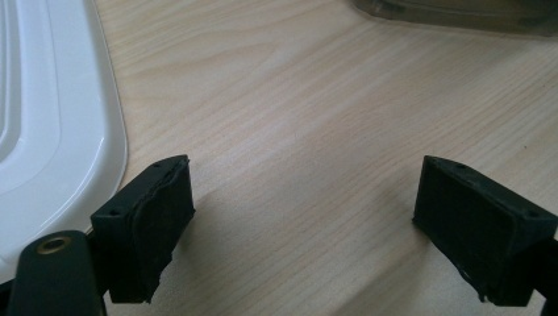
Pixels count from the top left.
> In this picture, how far from the camera is the surface at <119, 204>?
The estimated depth of the surface at <119, 204> from the camera is 6.3 cm.
> Q: distance between the surface at <557, 184> and the surface at <37, 248>?
distance from the surface at <557, 184> to the surface at <37, 248> is roughly 16.7 cm
> Give me the direct distance from the surface at <365, 159> to the surface at <63, 96>.
Between the surface at <365, 159> and the surface at <63, 96>, the distance is 12.8 cm.
> The surface at <37, 248> or the surface at <261, 67>, which one's closer?
Of the surface at <261, 67> and the surface at <37, 248>, the one in front from the camera's view is the surface at <37, 248>.
> If I'm looking through this camera, how far away is the surface at <445, 183>?
The surface at <445, 183> lies at roughly 8.0 cm from the camera.
> Tell me if the surface at <365, 159> is nearer to the camera than 9.4 cm. True or false?
false
> How far off is the surface at <261, 67> from the surface at <445, 183>?
Measured in 3D, the distance from the surface at <445, 183> to the surface at <261, 67> is 9.7 cm.
